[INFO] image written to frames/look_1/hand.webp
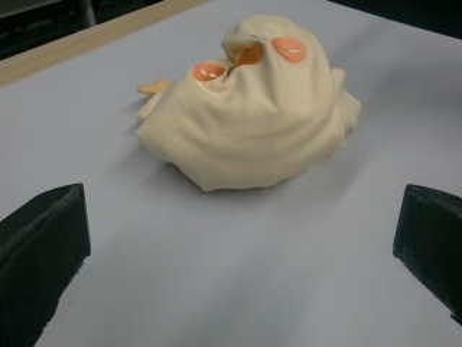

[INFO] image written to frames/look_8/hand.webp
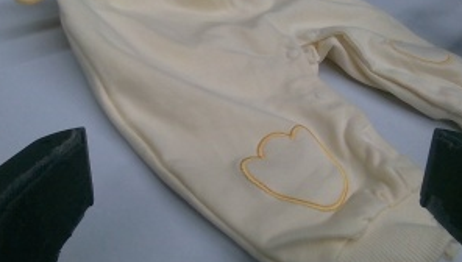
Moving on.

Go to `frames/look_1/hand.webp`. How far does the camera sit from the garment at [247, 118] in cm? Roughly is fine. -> around 21 cm
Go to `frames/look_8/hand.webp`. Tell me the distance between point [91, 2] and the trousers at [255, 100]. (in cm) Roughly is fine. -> around 15 cm
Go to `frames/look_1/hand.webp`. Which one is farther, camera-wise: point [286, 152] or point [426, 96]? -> point [426, 96]
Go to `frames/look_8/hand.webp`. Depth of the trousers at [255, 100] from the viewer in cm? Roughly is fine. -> around 23 cm
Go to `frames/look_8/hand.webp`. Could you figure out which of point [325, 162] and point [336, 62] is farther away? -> point [336, 62]
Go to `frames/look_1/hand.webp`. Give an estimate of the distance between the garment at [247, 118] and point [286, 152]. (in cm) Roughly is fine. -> around 4 cm
